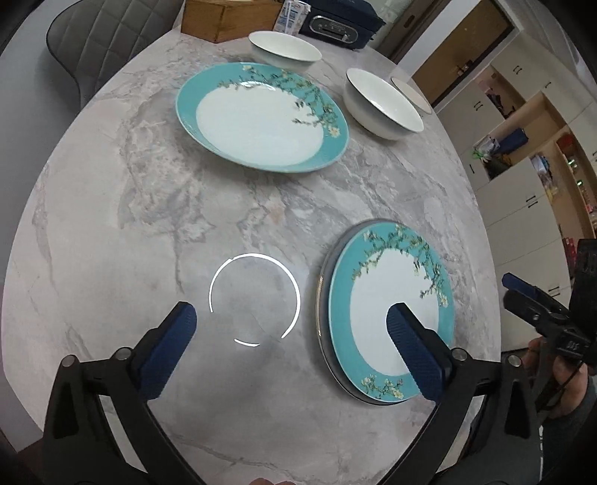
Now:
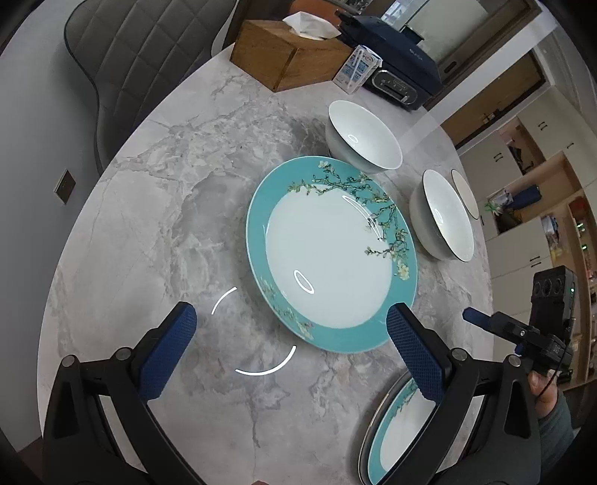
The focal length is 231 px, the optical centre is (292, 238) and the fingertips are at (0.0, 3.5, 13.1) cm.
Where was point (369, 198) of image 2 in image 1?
[293, 87]
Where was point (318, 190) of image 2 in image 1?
[245, 86]
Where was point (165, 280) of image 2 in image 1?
[120, 148]
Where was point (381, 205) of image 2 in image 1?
[305, 90]
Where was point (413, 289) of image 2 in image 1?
[346, 142]
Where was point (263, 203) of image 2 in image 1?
[192, 93]
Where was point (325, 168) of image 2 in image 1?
[249, 70]
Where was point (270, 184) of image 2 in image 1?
[201, 81]
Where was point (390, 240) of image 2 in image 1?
[319, 113]
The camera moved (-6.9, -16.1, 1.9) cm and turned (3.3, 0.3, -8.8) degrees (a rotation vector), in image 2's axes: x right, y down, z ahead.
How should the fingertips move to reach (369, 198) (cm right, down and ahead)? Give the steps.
Match in image 1: (293, 87)
Lens distortion: too large to triangulate
Estimated depth ≈ 30.4 cm
Right of the camera ≈ 10.6 cm
Down from the camera ≈ -5.5 cm
From the fingertips = (right, down, depth) − fingertips = (10.6, -5.5, 30.4) − (0.0, 3.5, 13.1) = (10.6, -9.0, 17.3) cm
Between the fingers? no
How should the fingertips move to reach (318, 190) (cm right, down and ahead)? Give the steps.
Match in image 1: (245, 86)
Lens distortion: too large to triangulate
Estimated depth ≈ 28.3 cm
Right of the camera ≈ 3.2 cm
Down from the camera ≈ -6.1 cm
From the fingertips = (right, down, depth) − fingertips = (3.2, -6.1, 28.3) − (0.0, 3.5, 13.1) = (3.2, -9.6, 15.2) cm
Between the fingers? no
